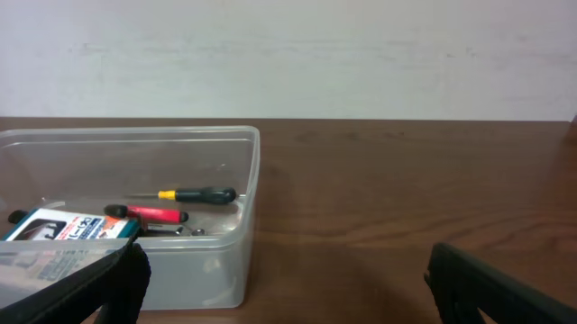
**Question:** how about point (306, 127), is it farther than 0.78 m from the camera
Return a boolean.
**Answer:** false

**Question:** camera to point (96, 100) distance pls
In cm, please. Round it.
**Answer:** around 61 cm

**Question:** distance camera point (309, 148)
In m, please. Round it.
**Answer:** around 0.51 m

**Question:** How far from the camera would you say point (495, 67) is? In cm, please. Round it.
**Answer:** around 55 cm

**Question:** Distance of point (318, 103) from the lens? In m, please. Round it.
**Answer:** around 0.60 m

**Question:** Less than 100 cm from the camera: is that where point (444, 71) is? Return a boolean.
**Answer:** true

